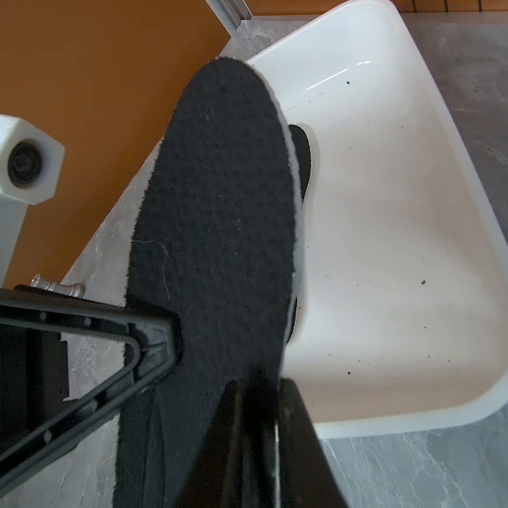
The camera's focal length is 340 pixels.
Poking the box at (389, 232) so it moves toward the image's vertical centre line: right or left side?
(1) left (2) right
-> (2)
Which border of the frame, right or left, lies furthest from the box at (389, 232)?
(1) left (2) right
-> (1)
